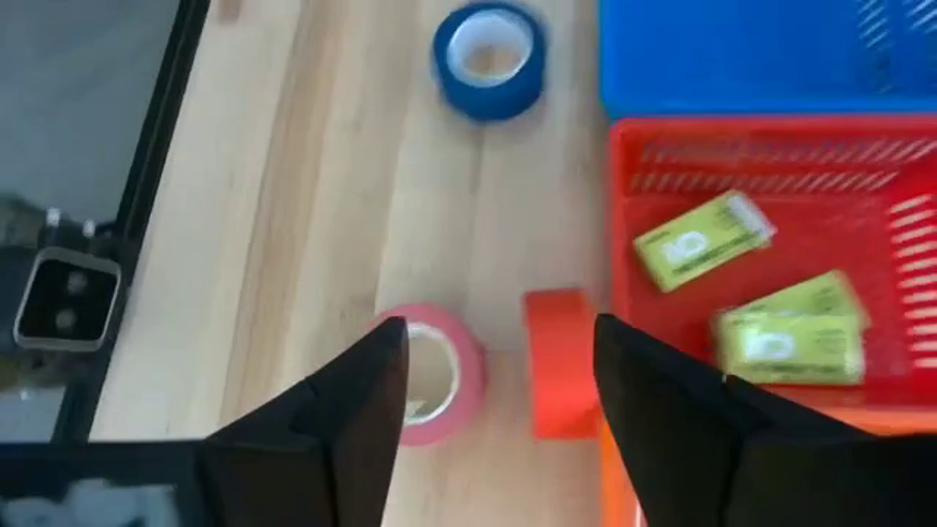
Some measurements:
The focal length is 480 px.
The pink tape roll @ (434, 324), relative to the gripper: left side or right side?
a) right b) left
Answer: b
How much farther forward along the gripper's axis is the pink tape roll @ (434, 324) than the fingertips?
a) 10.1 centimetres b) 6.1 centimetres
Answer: a
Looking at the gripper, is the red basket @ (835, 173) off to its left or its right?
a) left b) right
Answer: b
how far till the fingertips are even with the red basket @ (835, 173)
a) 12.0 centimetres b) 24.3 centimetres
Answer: a
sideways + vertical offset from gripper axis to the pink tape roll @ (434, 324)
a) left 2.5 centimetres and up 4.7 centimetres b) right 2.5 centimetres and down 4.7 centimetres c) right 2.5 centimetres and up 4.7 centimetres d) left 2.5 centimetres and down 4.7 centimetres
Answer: d
